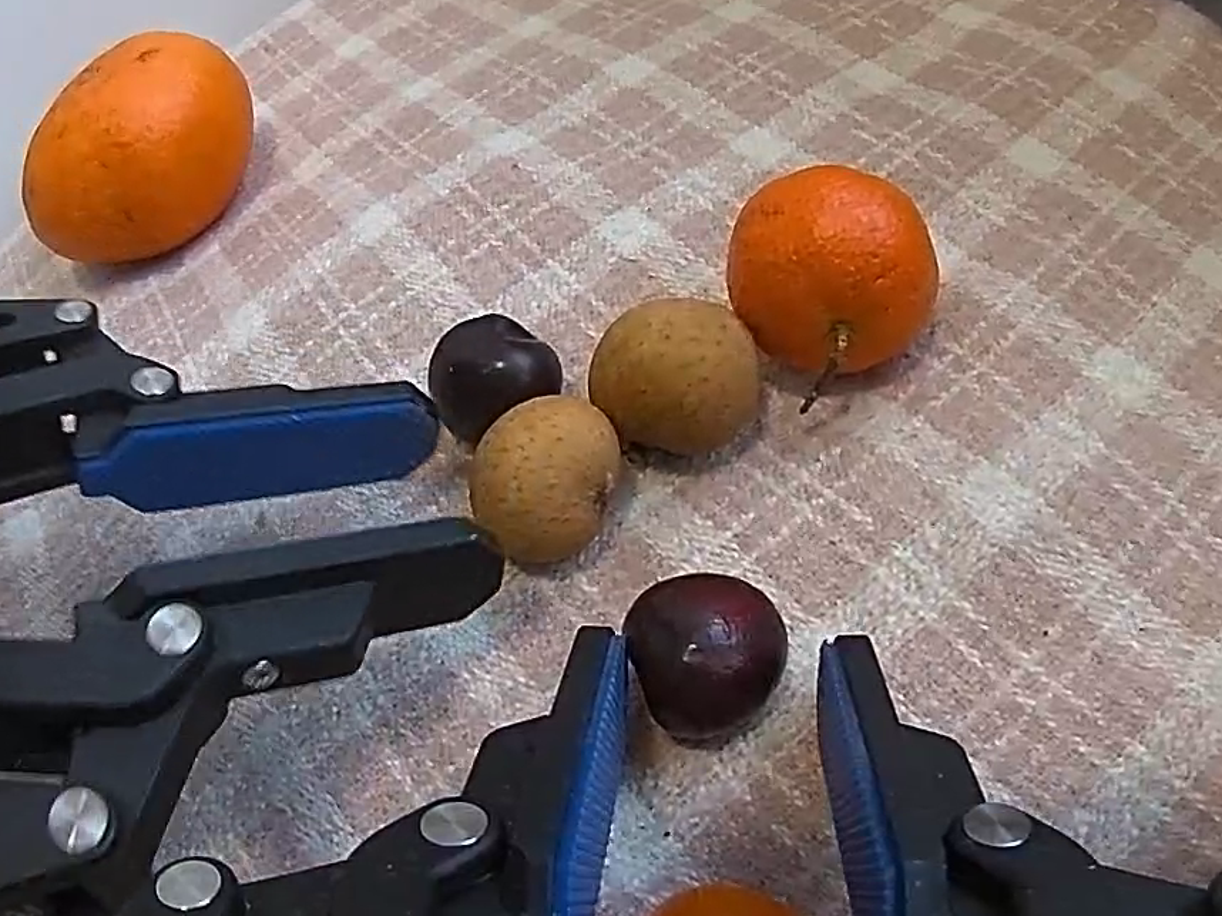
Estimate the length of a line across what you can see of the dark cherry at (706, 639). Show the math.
True size ≈ 2.3 cm
Opposite edges: (684, 576), (737, 729)
Apparent size = √((737 - 684)² + (729 - 576)²) = 162 px
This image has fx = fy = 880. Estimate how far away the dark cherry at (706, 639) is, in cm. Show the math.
Distance from the camera = focal length × true size / apparent size = 880 × 2.3 / 162 = 12.5 cm
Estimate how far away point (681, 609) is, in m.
0.12
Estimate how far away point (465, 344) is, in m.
0.15
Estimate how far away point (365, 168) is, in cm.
21.2
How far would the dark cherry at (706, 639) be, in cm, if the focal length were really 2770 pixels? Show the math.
Distance from the camera = focal length × true size / apparent size = 2770 × 2.3 / 162 = 39.3 cm
